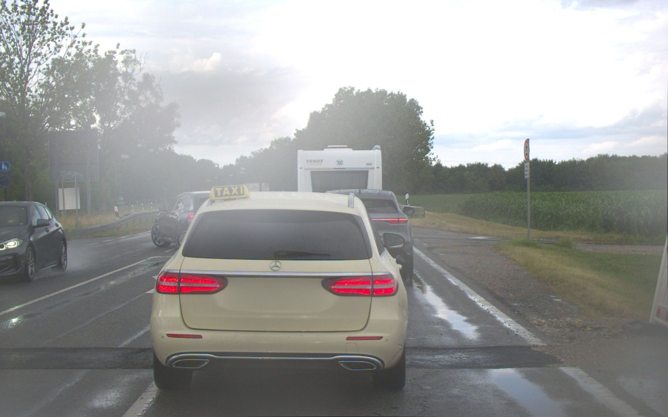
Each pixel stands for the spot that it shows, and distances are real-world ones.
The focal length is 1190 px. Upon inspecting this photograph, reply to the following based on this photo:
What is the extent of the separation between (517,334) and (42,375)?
16.9 feet

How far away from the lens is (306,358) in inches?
301

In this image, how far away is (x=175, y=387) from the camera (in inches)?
316

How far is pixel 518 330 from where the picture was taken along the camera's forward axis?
12.7m

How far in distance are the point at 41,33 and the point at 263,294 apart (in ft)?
179

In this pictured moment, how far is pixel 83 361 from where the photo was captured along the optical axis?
10.4 m

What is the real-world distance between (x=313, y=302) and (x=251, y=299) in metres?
0.42

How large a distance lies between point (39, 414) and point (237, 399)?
1.43 m

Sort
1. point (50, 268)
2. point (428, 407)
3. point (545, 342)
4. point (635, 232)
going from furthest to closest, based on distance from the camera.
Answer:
point (635, 232)
point (50, 268)
point (545, 342)
point (428, 407)

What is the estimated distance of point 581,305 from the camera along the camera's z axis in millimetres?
16204

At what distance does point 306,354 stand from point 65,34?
182ft

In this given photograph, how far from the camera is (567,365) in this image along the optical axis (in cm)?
1025

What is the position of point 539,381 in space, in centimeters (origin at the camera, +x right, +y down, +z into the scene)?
(165, 141, 952)

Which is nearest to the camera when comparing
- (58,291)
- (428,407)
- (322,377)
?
(322,377)

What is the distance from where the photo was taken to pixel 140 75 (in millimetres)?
74520

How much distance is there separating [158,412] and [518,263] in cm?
1875

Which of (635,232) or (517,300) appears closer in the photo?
(517,300)

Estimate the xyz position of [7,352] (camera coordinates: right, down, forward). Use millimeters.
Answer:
(-3071, 1395, 11285)

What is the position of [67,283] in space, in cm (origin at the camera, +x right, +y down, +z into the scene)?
(-440, 132, 1984)

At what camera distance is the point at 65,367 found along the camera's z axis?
10.1 m

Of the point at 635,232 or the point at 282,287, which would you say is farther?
the point at 635,232

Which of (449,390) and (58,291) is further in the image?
(58,291)

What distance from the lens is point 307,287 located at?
7769 millimetres
